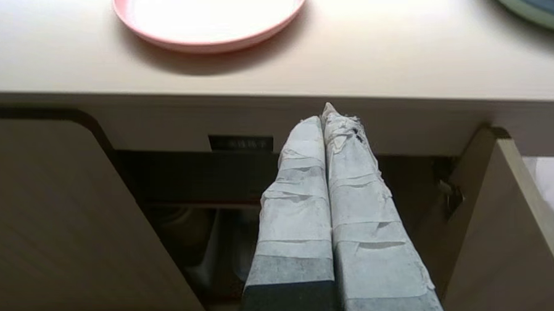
- whats closer to the camera the cabinet seen at (43, 214) or the spot at (12, 140)
- the spot at (12, 140)
- whats closer to the camera the spot at (541, 56) or the spot at (211, 269)
- the spot at (541, 56)
- whats closer to the camera the spot at (230, 125) or the spot at (211, 170)
- the spot at (230, 125)
- How far is the spot at (541, 56) away from the cabinet seen at (43, 214)?
- approximately 62.5 cm
- Find the depth of the spot at (458, 40).
- approximately 38.1 cm
- the depth at the spot at (444, 12)?
- approximately 40.6 cm
- What is the distance between the spot at (211, 269) and the spot at (444, 12), measured point to point?
- approximately 79.1 cm
